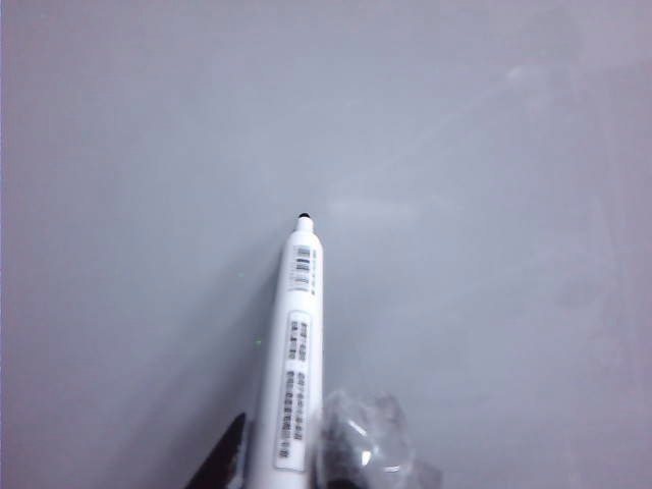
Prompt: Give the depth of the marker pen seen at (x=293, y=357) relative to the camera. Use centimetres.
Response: 11.4 centimetres

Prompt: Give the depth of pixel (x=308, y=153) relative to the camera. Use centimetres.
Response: 16.8 centimetres

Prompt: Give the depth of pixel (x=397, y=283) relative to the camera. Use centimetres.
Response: 17.2 centimetres

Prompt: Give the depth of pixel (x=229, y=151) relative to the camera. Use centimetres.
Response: 16.8 centimetres

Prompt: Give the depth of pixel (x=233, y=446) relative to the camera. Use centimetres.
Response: 8.5 centimetres

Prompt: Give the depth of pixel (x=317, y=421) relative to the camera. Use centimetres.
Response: 10.1 centimetres

